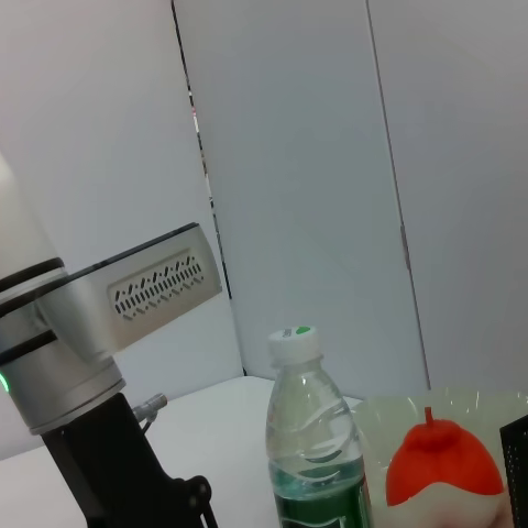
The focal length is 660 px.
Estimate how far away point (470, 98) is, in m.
0.60
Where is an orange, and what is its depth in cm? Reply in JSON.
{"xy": [444, 461], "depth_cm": 48.6}
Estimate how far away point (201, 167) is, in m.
1.00
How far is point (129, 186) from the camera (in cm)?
94.1
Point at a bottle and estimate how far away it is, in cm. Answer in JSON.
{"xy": [306, 440], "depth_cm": 40.1}
